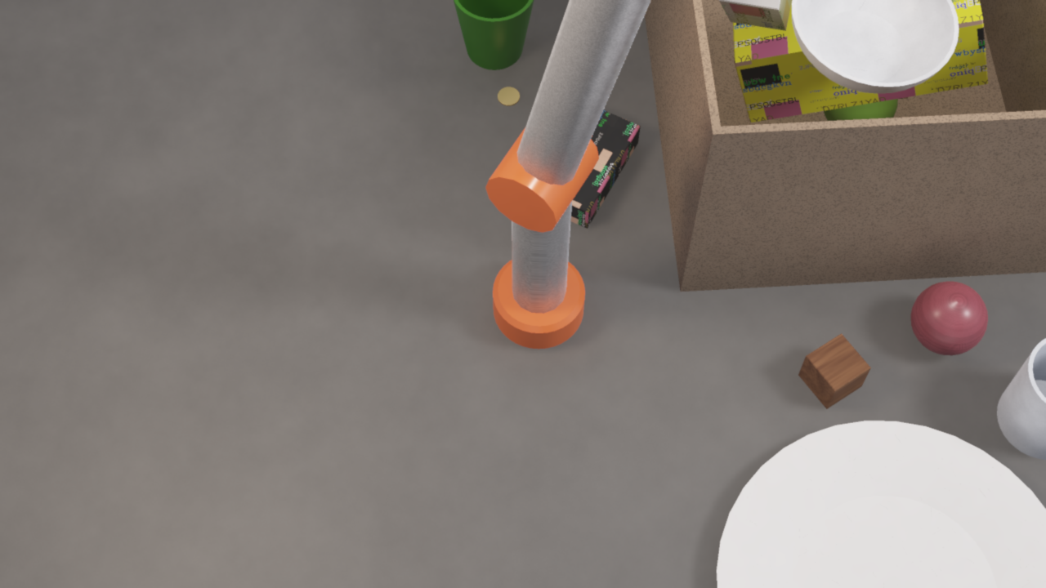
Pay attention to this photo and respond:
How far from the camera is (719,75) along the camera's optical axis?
1277mm

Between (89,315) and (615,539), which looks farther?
(89,315)

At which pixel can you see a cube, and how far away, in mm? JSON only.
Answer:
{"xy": [833, 371], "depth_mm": 1110}

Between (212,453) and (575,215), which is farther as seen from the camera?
(575,215)

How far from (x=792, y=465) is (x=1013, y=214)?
0.249 m

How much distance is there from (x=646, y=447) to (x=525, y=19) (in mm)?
370

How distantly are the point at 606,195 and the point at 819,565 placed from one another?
34.5 cm

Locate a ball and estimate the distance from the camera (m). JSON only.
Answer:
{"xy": [949, 318], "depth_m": 1.111}

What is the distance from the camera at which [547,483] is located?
1.104 m

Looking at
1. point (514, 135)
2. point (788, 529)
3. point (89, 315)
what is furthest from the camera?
point (514, 135)

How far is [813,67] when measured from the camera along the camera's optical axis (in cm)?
115.0

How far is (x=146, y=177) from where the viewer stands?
1228mm

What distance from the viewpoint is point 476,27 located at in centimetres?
122.1

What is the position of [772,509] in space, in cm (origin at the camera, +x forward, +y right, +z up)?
(108.2, 18.1, -15.6)

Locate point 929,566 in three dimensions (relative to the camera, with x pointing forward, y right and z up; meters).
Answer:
(1.071, 0.292, -0.196)

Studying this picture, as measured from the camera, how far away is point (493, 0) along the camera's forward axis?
50.26 inches

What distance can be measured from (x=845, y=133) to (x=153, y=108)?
1.944 feet

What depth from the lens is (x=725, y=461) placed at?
1113 mm

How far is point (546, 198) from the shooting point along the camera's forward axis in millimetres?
963
